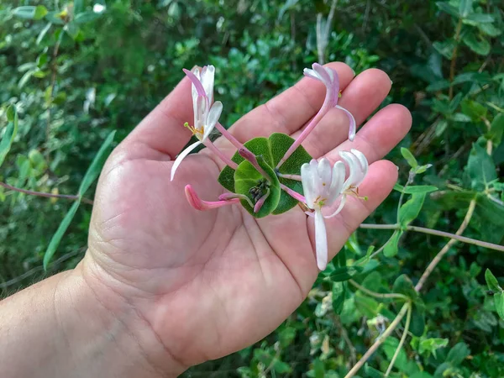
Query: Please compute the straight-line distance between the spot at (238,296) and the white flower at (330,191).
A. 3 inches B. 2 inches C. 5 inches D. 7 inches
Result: A. 3 inches
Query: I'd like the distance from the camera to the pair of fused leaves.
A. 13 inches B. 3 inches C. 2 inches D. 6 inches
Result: A. 13 inches
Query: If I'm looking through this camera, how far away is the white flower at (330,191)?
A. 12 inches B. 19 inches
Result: A. 12 inches
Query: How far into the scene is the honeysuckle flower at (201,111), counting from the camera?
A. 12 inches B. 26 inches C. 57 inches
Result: A. 12 inches
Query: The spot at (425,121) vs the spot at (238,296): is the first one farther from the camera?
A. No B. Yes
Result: B. Yes
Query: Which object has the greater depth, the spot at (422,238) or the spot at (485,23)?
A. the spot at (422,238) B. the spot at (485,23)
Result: A. the spot at (422,238)
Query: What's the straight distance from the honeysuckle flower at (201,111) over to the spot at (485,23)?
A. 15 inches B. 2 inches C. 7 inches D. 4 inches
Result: C. 7 inches
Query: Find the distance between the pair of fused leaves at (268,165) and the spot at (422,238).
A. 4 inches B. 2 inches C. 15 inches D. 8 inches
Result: D. 8 inches
